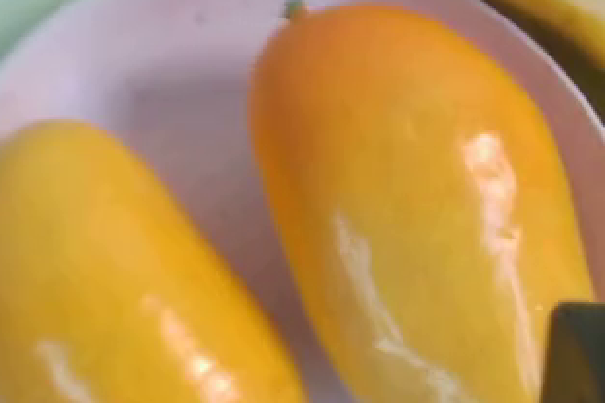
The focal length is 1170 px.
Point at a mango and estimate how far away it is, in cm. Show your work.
Pixel: (413, 170)
Opposite edges: (296, 281), (569, 190)
Span in pixels = √((569 − 296)² + (281 − 190)²) = 288 px
True span ≈ 6.3 cm
Depth = focal length × true span ÷ span in pixels = 1170 × 6.3 ÷ 288 = 25.6 cm
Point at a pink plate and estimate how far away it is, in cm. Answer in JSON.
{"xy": [148, 61], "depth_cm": 31.3}
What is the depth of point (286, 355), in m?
0.27
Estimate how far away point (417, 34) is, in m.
0.26
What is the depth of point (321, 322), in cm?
26.5
